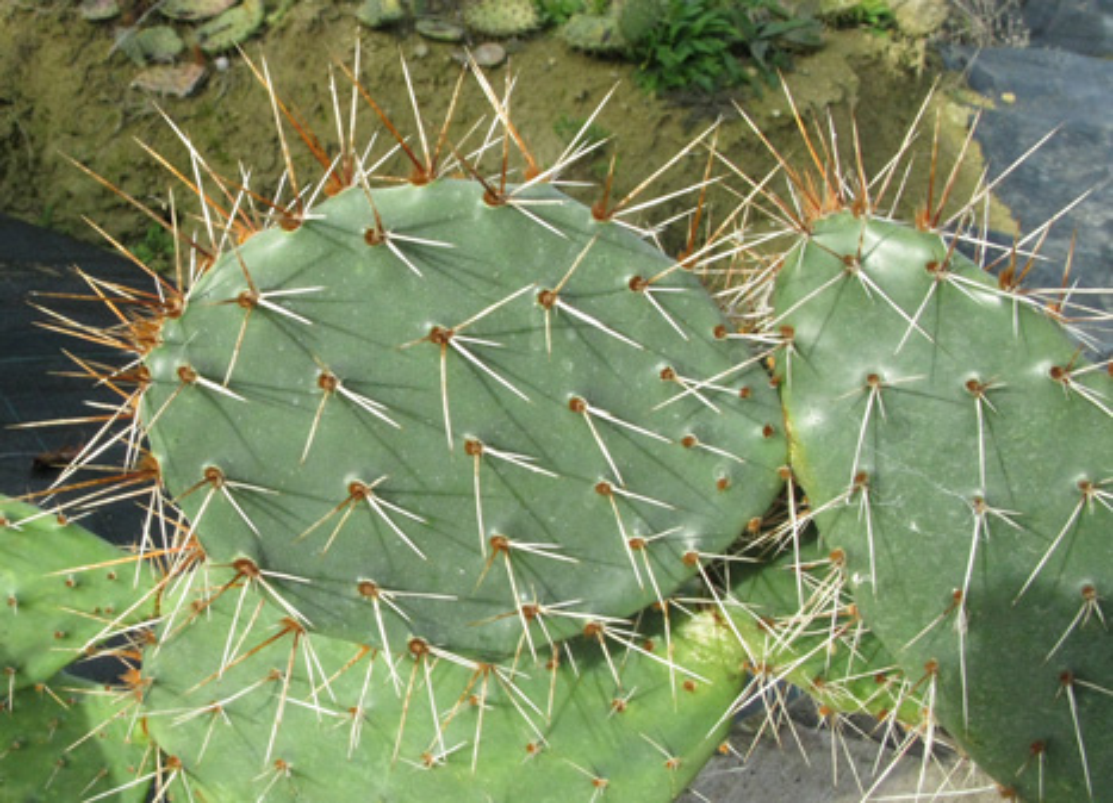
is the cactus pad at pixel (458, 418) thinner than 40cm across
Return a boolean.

True

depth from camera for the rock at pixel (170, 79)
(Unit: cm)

Approximately 157.1cm.

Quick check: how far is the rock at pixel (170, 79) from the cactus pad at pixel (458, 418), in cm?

Approximately 98.6cm.

